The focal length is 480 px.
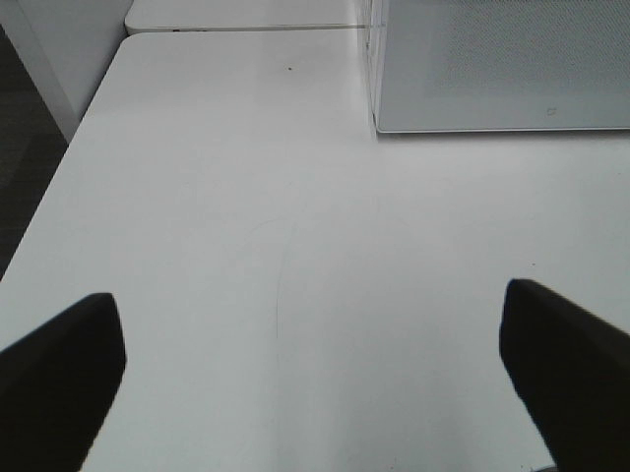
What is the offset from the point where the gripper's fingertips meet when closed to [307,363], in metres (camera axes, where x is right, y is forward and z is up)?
(-0.004, 0.254, -0.083)

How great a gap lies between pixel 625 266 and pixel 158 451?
1.312ft

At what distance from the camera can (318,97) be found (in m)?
0.596

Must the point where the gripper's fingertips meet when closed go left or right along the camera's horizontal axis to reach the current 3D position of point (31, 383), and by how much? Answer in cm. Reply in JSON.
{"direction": "left", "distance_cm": 4.9}

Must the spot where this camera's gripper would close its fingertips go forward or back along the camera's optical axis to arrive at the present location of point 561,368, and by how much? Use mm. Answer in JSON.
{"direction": "back", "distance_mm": 23}

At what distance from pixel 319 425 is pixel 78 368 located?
276 mm

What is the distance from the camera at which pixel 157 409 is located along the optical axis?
14.03 inches

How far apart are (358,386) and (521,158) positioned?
0.300 m

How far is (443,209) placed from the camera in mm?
470

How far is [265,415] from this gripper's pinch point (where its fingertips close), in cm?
25.8

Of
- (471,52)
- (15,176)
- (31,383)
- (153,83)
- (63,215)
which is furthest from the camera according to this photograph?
(15,176)

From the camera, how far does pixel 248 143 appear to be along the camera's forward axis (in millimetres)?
546

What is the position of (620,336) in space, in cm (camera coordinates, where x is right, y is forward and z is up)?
(5.7, 9.0, -2.3)

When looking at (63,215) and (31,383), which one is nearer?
(31,383)

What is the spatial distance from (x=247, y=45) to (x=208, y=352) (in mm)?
456

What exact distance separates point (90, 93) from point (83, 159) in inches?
4.93

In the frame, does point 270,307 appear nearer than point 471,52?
Yes

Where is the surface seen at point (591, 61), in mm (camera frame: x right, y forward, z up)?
(256, 453, 141)

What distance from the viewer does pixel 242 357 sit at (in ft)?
1.246

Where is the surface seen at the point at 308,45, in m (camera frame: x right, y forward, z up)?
(-0.006, 0.674, 0.234)

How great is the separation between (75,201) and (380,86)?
32.9 centimetres

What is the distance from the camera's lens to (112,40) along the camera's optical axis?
2.246 ft

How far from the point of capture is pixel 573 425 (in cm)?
9.5

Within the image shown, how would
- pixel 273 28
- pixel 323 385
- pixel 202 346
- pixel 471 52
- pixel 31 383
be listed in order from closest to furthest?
pixel 31 383
pixel 323 385
pixel 202 346
pixel 471 52
pixel 273 28

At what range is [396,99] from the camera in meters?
0.486

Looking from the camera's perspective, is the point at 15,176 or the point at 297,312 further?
the point at 15,176

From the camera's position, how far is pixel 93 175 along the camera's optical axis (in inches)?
20.54
